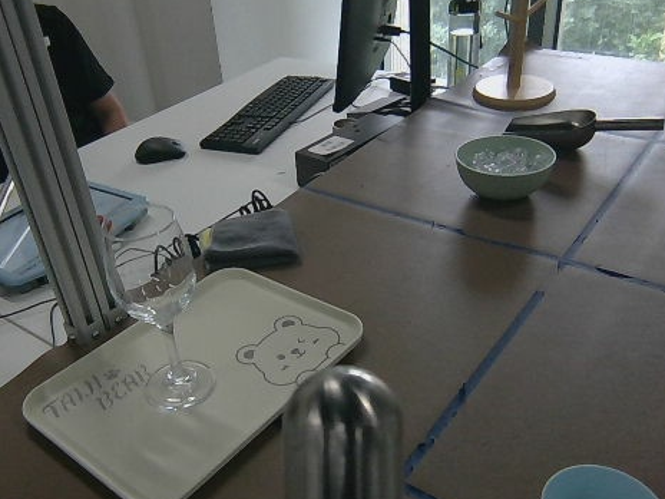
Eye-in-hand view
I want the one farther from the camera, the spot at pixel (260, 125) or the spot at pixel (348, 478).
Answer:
The spot at pixel (260, 125).
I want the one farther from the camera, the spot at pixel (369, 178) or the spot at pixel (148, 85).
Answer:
The spot at pixel (148, 85).
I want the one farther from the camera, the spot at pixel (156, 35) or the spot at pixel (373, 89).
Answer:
The spot at pixel (156, 35).
